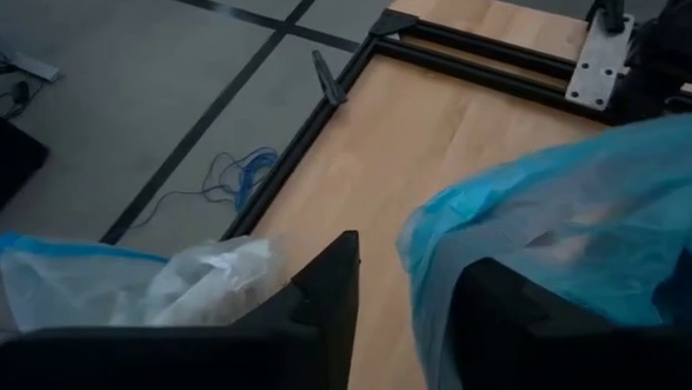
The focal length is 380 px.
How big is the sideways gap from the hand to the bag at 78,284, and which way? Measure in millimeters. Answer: 308mm to the left.
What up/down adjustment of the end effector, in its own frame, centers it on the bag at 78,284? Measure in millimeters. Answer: 178mm down.
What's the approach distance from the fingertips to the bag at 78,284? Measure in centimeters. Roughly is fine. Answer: Roughly 23cm.
